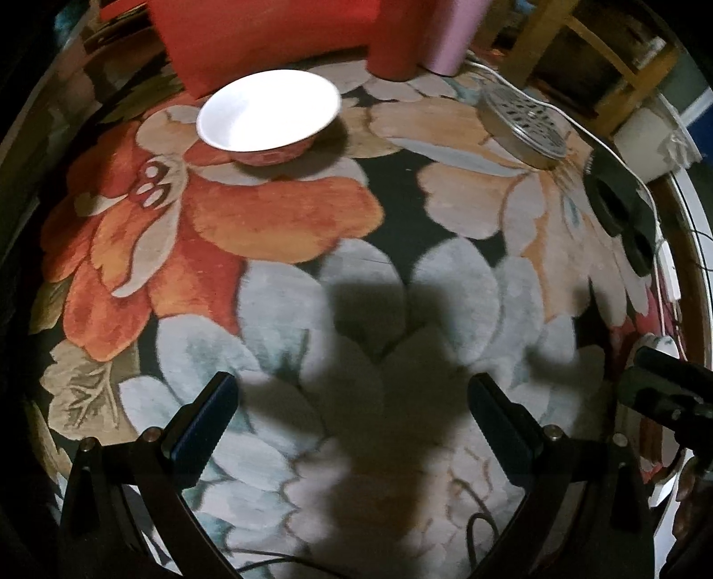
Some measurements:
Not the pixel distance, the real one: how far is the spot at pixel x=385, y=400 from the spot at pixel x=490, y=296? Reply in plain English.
The actual distance between the spot at pixel x=385, y=400 and the spot at pixel x=490, y=296 is close to 12.0 centimetres.
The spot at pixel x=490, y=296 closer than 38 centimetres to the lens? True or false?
true
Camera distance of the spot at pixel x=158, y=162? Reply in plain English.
The z-distance from the camera to the spot at pixel x=158, y=162 is 20.0 centimetres.
